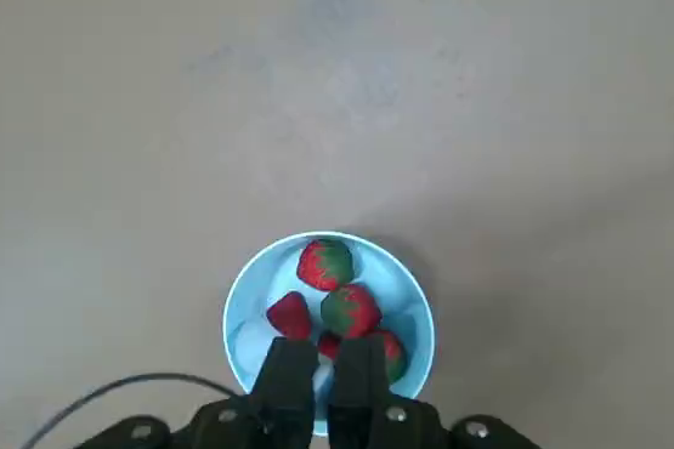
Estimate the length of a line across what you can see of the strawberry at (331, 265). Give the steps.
Physical size ≈ 3.2 cm
Edge pixels: (298, 265), (352, 265)
Apparent size = 352 - 298 = 54 px
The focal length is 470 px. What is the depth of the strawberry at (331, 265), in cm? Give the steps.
Depth = focal length · physical size / apparent size = 470 · 3.2 / 54 = 27.9 cm
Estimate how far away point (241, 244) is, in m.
0.311
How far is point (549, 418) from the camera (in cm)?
30.3
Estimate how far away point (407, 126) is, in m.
0.295
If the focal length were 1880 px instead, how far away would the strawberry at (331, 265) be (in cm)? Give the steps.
Depth = focal length · physical size / apparent size = 1880 · 3.2 / 54 = 111.4 cm
